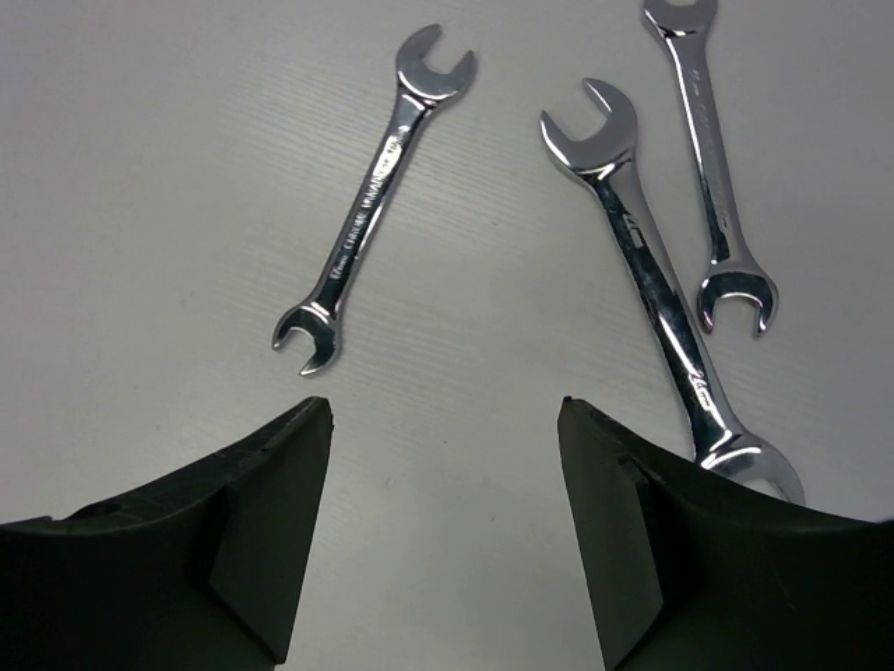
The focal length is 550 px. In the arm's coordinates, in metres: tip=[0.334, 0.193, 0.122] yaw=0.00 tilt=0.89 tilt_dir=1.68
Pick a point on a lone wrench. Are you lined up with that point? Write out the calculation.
Lone wrench: at (373, 189)
Going straight down, the gripper lands at: (479, 384)
Gap right in the picture ~ -0.051 m
Gap up in the picture ~ 0.096 m
Picture right, in the arm's axes = (cos(yaw), sin(yaw)) = (cos(0.00), sin(0.00)) = (1.000, 0.000)
Picture up, in the arm's axes = (-sin(yaw), cos(yaw)) = (0.000, 1.000)
Move = gap right * picture right + gap up * picture up = -0.051 * (1.000, 0.000) + 0.096 * (0.000, 1.000) = (-0.051, 0.096) m
Target = tip + move = (0.334, 0.193) + (-0.051, 0.096) = (0.283, 0.289) m
Distance to move = sqrt((-0.051)**2 + 0.096**2) = 0.109 m
Lined up (within 0.02 m)? 0.109 >= 0.02, so no
